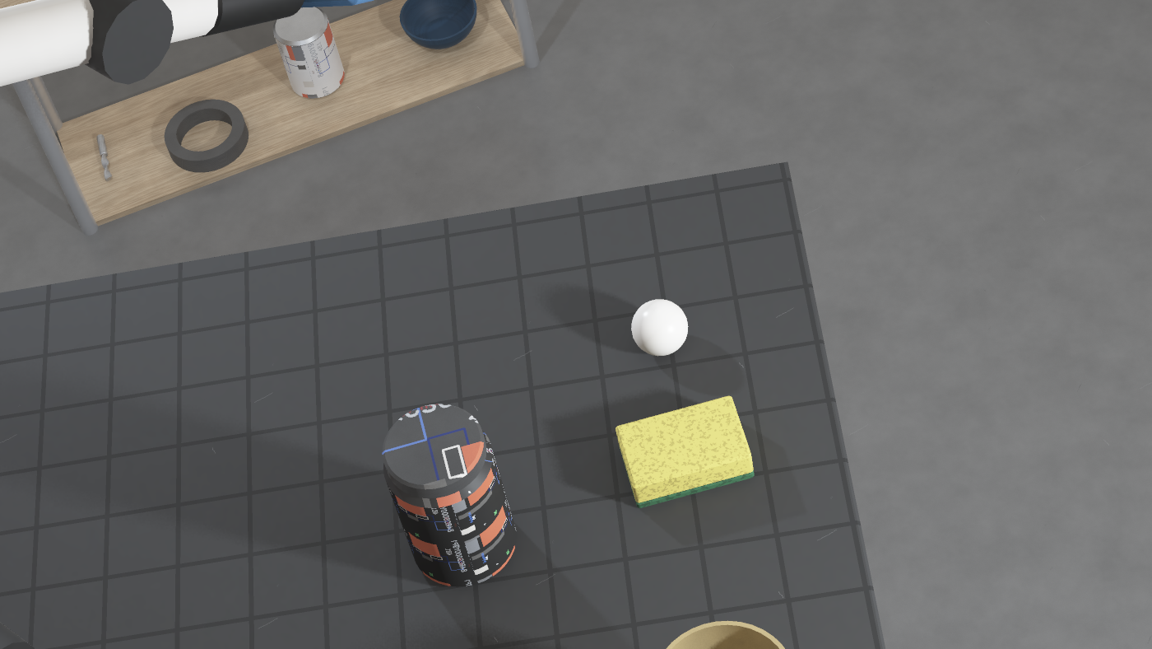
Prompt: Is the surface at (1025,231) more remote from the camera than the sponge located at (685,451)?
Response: yes

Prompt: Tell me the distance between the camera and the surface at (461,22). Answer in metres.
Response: 3.30 m

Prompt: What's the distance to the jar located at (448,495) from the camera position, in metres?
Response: 1.61 m

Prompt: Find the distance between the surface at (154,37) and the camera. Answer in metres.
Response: 1.35 m

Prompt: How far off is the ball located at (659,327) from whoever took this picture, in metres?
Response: 1.77 m

